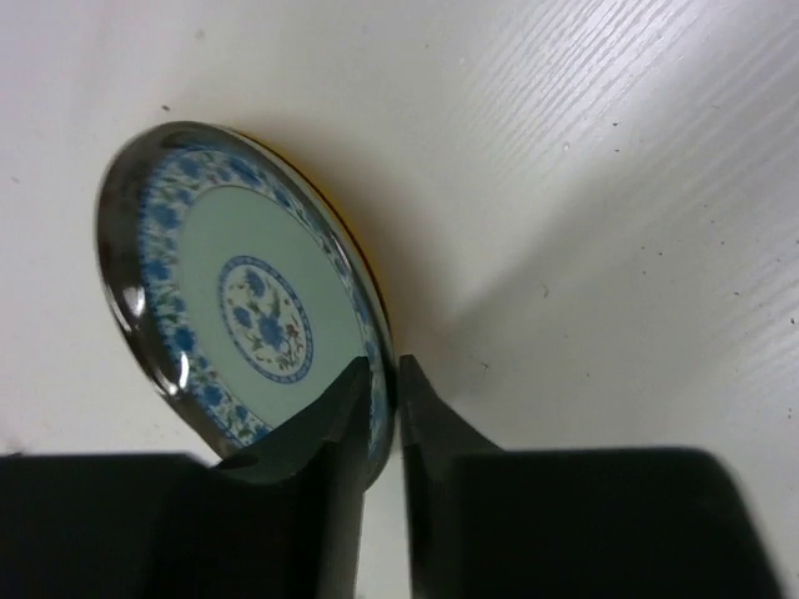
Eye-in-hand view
In order to align with the blue-flowered plate seen at (244, 301), should the arm translate left or right?
Answer: Confirmed: left.
How far ahead along the tool axis is the blue-flowered plate seen at (244, 301) from the TCP?
Answer: 0.050 m forward.
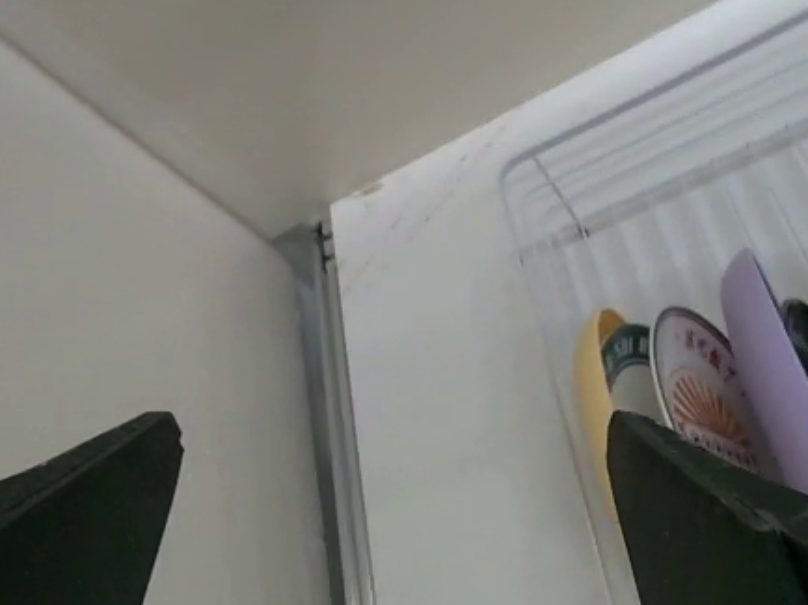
In order to align with the orange sunburst seen at (706, 393), should the arm translate left or right?
Answer: Confirmed: right.
How far ahead along the tool axis is the yellow plate seen at (594, 384) from the TCP?
Answer: 0.167 m forward.
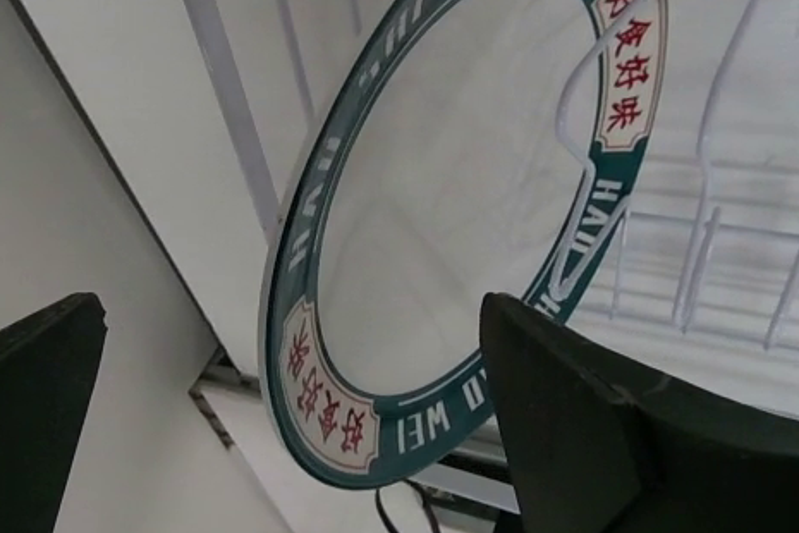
In order to align with the dish rack seen at (738, 208), should the arm translate left or right?
Answer: Confirmed: right.
How far ahead along the tool axis is the teal-rimmed plate seen at (445, 157) from the TCP?
Answer: 0.054 m forward.
